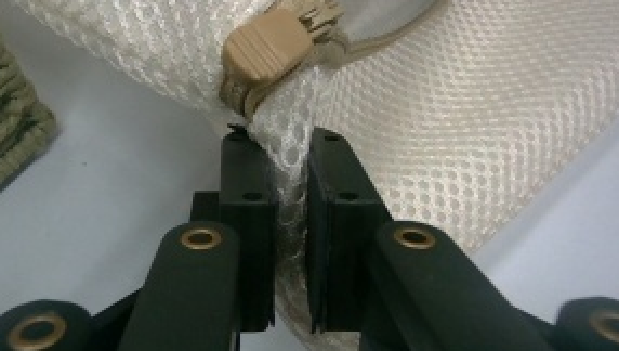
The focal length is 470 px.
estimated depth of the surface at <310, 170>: 3.3 inches
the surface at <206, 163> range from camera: 5.8 inches
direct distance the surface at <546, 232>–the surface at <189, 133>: 4.5 inches
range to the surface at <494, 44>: 6.6 inches
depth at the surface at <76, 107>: 6.0 inches
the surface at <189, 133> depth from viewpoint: 6.0 inches
